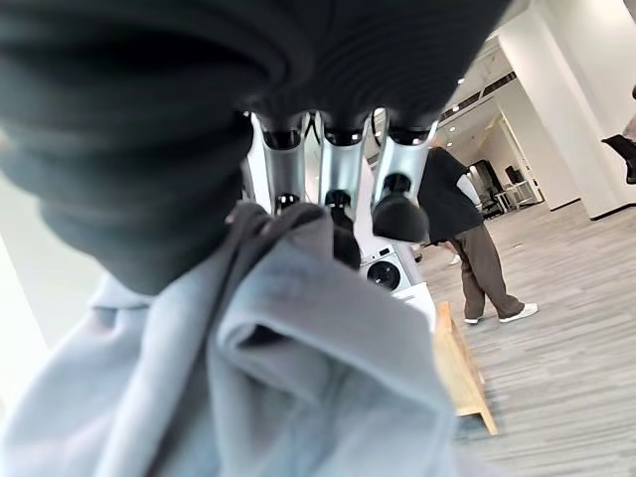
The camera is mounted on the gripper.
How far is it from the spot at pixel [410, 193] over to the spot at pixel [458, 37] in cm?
5.1 centimetres

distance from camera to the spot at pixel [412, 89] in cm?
7.3 centimetres

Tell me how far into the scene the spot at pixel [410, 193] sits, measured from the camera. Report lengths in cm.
10.9 centimetres

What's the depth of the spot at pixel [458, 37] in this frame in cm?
6.3 centimetres

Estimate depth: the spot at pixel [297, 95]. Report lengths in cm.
7.3 centimetres

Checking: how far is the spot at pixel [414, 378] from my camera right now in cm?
6.5 centimetres

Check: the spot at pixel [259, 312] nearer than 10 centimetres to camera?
yep

